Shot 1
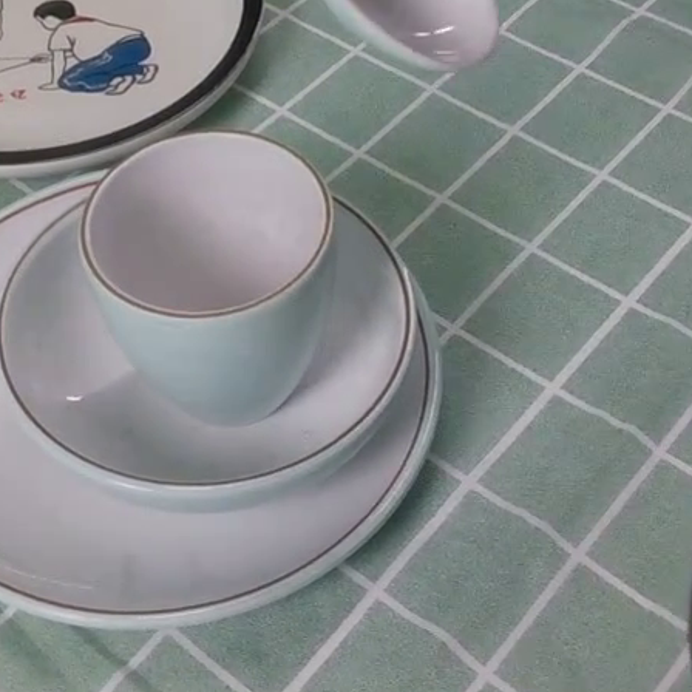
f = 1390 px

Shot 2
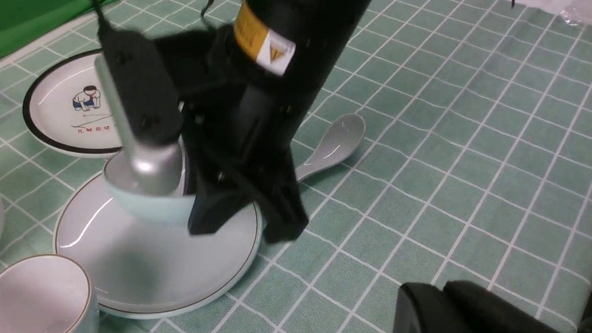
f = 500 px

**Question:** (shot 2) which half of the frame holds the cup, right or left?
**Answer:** left

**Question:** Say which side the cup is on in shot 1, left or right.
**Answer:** left

